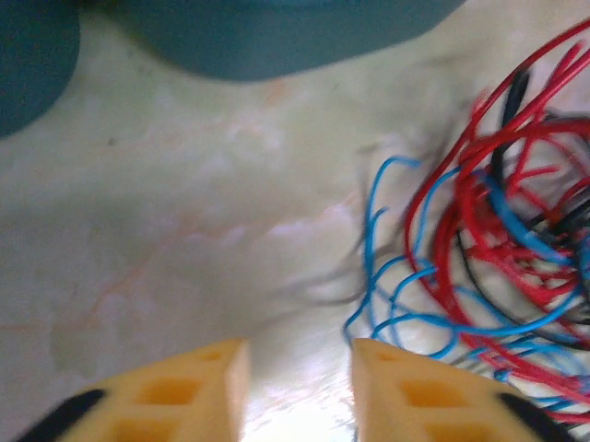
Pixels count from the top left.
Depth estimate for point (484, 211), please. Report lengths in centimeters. 14.6 centimeters.
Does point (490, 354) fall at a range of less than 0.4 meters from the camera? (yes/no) yes
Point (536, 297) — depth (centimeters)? It's about 15.6 centimeters away.
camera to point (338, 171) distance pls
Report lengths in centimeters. 14.9 centimeters or so.
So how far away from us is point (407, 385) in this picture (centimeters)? About 6.7 centimeters from the camera.
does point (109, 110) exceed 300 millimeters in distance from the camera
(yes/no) no
